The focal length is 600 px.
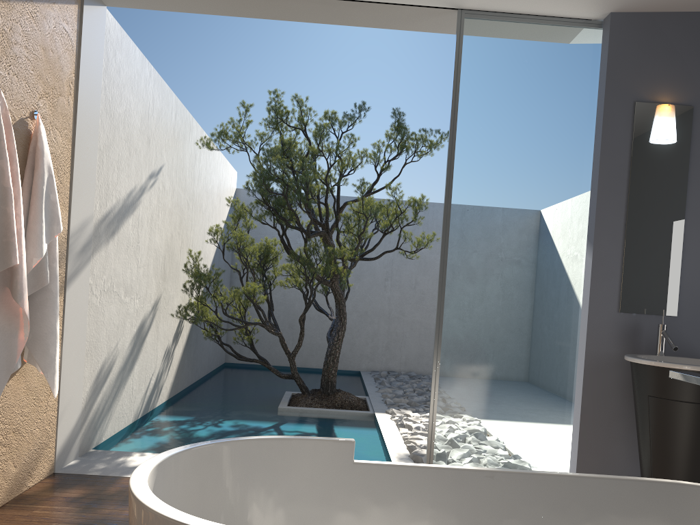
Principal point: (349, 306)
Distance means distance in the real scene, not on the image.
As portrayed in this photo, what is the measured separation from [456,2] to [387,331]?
641 centimetres

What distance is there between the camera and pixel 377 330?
9.62m

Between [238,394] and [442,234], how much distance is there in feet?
13.5

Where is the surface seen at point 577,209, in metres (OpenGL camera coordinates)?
(1.41, 0.60, -3.76)

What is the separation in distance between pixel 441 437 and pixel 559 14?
8.83 ft

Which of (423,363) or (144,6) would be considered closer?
(144,6)

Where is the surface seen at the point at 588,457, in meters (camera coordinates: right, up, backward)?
(1.45, -0.92, -3.68)

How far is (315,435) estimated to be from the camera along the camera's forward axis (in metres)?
5.34

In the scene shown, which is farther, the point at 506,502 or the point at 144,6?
the point at 144,6

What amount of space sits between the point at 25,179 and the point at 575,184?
10.3 feet

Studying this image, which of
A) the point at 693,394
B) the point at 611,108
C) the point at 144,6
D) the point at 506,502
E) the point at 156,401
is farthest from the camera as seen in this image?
the point at 156,401

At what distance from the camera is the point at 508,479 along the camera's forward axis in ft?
6.83

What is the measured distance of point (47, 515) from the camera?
9.98ft

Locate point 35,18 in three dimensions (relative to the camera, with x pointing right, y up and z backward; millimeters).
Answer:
(-1622, 1482, -3115)

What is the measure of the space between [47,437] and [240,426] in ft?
6.83

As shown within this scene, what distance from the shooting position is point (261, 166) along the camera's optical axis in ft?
19.0

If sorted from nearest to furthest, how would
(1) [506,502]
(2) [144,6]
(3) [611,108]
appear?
1. (1) [506,502]
2. (3) [611,108]
3. (2) [144,6]

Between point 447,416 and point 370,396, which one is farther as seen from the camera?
point 370,396

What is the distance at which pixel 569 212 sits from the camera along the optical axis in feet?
12.3

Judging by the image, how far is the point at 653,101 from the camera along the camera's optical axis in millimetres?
3641

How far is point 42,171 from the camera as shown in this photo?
3122 millimetres

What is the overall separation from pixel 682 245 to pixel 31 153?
12.2ft

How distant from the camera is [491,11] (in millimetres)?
3705
